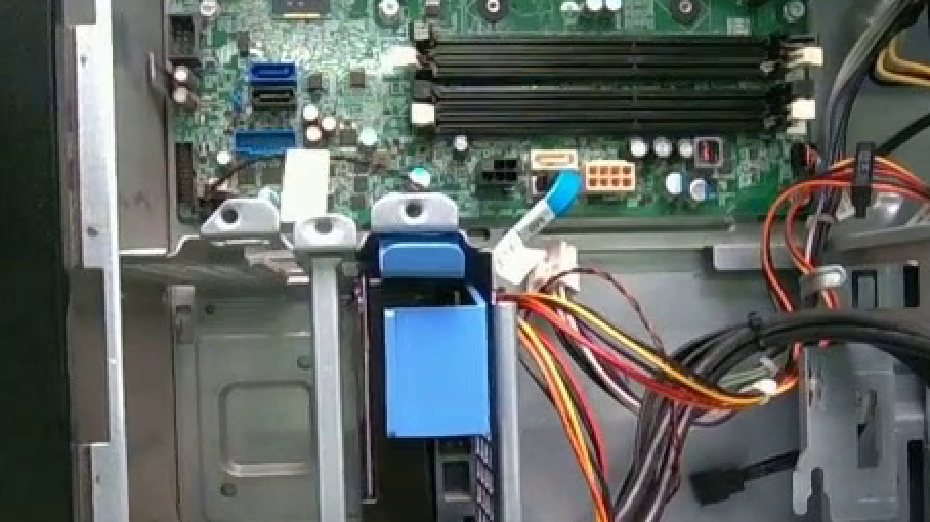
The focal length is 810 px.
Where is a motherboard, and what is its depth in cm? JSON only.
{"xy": [435, 1], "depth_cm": 30.7}
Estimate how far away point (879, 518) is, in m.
0.277
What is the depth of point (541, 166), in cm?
30.3
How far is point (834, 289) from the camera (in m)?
0.300
